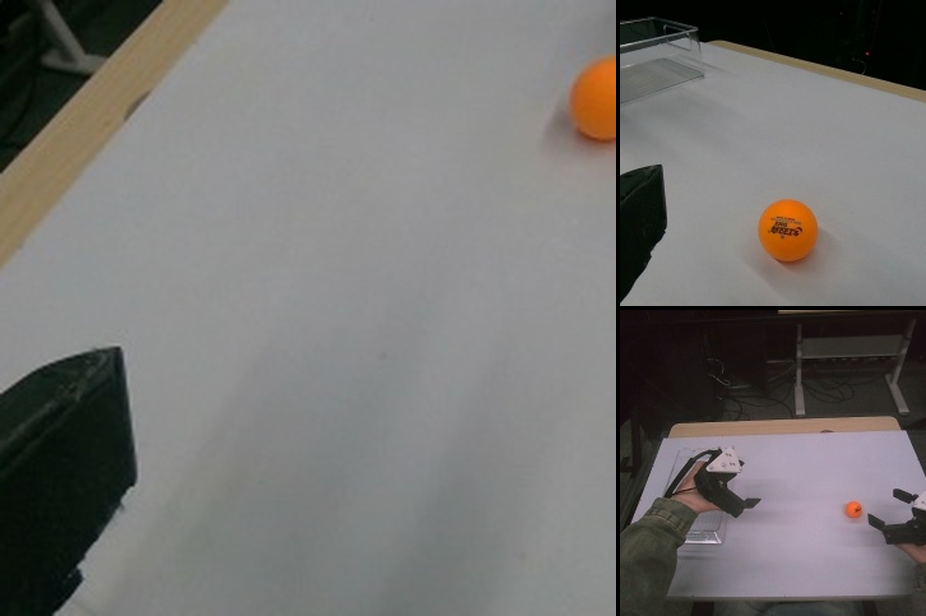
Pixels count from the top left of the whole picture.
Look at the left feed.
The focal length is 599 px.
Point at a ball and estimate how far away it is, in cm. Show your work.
Pixel: (612, 97)
Opposite edges: (610, 56), (610, 141)
Apparent size = 141 - 56 = 85 px
Real size ≈ 4.2 cm
Depth = focal length · real size / apparent size = 599 · 4.2 / 85 = 29.6 cm
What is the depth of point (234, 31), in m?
0.456
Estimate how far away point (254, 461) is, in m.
0.270
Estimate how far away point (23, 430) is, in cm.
6.6
